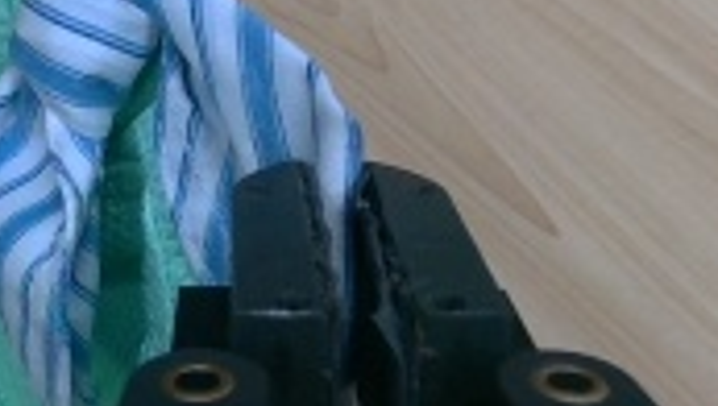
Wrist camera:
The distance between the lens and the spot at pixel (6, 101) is 4.3 inches.
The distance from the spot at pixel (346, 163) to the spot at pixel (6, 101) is 1.9 inches.
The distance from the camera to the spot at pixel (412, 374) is 2.9 inches.
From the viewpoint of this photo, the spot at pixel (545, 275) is 10.5 inches away.
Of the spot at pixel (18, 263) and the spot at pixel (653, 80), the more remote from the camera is the spot at pixel (653, 80).
